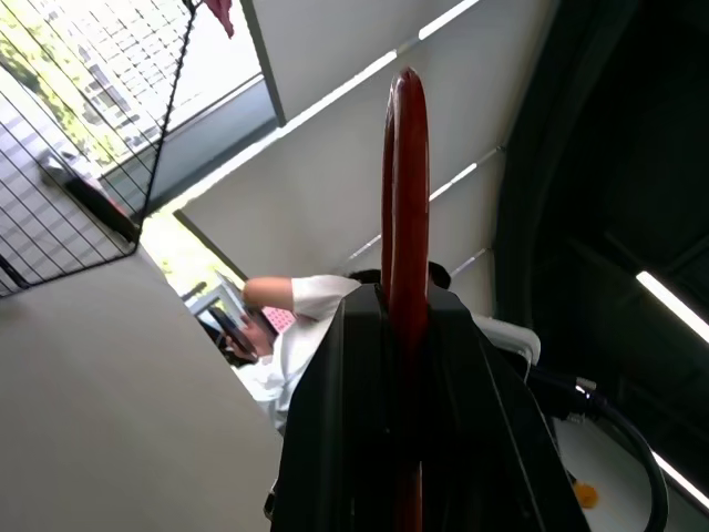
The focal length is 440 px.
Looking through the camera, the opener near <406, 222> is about 7.6 cm away.
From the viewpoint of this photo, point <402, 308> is 7.6 cm away.
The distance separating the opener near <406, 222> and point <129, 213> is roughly 61.1 cm.
